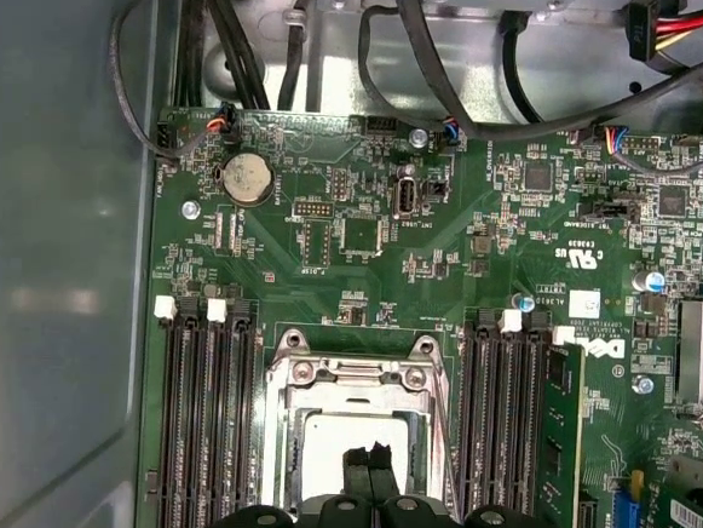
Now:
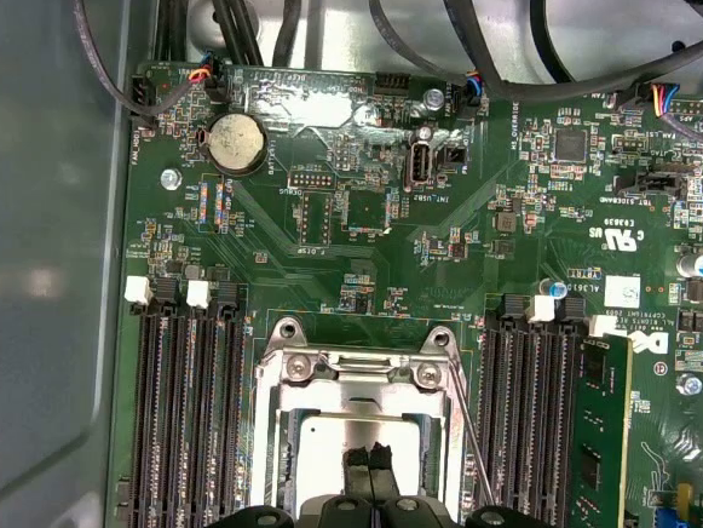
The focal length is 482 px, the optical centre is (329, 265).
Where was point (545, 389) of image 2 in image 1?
[516, 389]
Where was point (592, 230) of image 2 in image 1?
[557, 251]
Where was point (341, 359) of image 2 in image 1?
[340, 364]
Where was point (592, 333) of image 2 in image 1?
[554, 341]
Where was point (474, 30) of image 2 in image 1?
[447, 90]
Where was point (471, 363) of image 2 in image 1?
[452, 368]
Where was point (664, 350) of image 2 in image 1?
[621, 355]
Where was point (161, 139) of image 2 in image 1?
[182, 175]
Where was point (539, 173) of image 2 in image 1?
[511, 201]
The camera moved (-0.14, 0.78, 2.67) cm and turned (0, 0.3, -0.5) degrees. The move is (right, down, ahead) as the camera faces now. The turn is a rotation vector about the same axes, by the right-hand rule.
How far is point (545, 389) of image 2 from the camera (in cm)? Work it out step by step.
In image 1: (516, 389)
Lens distortion: small
With the camera's turn undone = (516, 389) rotated by (0, -0.3, 0.5) degrees = (512, 390)
Disparity in x = 512 - 545 = -33 px
Pixels from centre = 512 - 329 = 183 px
Depth = (focal length × move right - pixels from centre × move ahead) / disparity = (482 × (-0.14) - 183 × 2.67) / (-33) = (-67.48 - 488.61) / (-33) = -556.09 / (-33) = 16.9 cm
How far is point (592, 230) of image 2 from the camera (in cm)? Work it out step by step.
In image 1: (557, 251)
Lens distortion: small
With the camera's turn undone = (557, 251) rotated by (0, -0.3, 0.5) degrees = (554, 253)
Disparity in x = 554 - 592 = -38 px
Pixels from centre = 554 - 329 = 225 px
Depth = (focal length × move right - pixels from centre × move ahead) / disparity = (482 × (-0.14) - 225 × 2.67) / (-38) = (-67.48 - 600.75) / (-38) = -668.23 / (-38) = 17.6 cm
